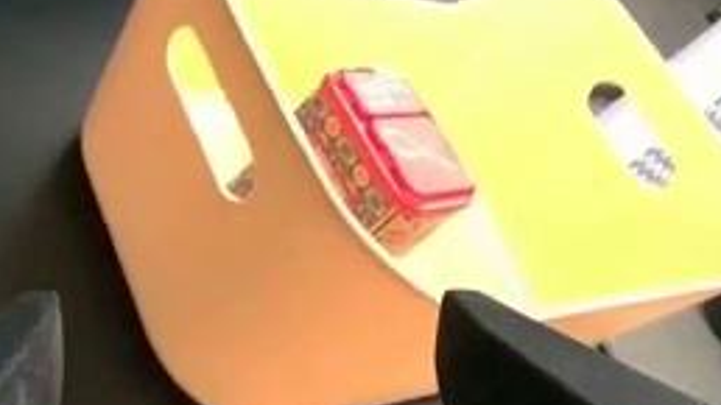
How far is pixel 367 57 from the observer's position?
0.440 metres

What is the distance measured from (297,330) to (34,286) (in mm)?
99

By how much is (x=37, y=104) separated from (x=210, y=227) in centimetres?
12.1

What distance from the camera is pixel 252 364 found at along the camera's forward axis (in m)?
0.282

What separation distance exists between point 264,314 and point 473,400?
0.170 m

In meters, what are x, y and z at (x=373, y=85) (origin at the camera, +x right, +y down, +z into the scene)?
(0.003, -0.045, 0.351)

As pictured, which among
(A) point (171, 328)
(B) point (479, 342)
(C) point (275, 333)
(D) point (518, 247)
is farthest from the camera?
(D) point (518, 247)

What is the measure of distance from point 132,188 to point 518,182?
0.247m

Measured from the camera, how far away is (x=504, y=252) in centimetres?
49.2

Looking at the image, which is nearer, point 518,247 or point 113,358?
point 113,358

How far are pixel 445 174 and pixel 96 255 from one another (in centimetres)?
13.2

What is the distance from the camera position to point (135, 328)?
1.037 ft

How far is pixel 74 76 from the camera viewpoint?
0.369m

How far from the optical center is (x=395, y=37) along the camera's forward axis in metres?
0.442

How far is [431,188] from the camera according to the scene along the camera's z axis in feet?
1.107

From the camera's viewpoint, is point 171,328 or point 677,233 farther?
point 677,233

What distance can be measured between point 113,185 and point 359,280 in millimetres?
119

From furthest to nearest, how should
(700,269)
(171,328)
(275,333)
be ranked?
1. (700,269)
2. (171,328)
3. (275,333)

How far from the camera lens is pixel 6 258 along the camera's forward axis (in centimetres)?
29.6

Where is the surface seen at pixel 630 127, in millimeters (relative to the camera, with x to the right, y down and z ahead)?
(130, -38, 481)

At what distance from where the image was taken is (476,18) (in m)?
0.475

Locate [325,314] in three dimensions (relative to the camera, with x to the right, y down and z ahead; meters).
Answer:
(-0.011, 0.031, 0.254)
